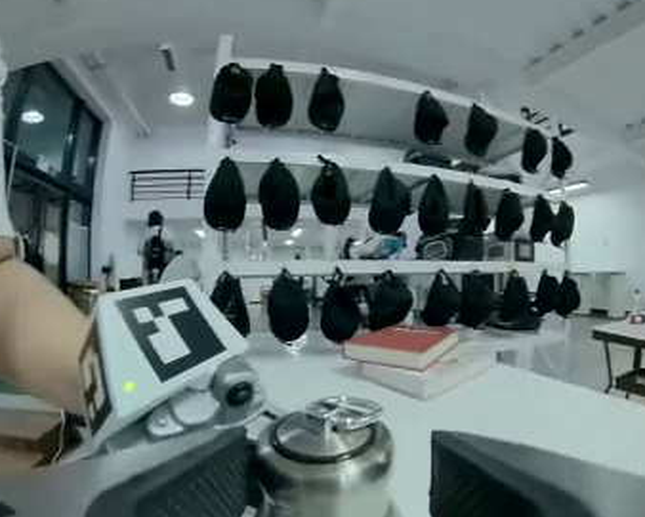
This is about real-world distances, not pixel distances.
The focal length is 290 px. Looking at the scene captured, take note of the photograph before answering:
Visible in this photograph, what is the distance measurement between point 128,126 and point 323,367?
24.407ft

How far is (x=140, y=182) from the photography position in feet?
19.80

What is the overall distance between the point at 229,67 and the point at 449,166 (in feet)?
3.92

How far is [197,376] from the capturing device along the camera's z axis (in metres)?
0.14

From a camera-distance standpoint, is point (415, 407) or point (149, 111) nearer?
point (415, 407)

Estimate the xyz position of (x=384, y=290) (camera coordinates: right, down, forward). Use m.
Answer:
(0.235, 0.122, 1.068)

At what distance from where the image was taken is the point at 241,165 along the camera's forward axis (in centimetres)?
106.2

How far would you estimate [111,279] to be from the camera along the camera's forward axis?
5.11m

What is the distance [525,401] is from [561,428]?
8.9 centimetres

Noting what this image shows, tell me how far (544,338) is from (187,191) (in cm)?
688.7

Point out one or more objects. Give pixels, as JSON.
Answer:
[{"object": "steel lid", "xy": [321, 493]}]

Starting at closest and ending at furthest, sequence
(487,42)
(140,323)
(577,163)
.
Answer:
(140,323) < (487,42) < (577,163)

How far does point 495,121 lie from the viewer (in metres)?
1.24

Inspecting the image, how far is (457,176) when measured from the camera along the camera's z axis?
1231 millimetres

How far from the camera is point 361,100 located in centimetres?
130.6

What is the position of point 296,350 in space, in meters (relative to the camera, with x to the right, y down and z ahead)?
(-0.084, 0.292, 0.890)

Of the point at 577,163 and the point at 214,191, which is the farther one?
the point at 577,163

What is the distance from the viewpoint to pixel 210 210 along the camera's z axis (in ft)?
3.11
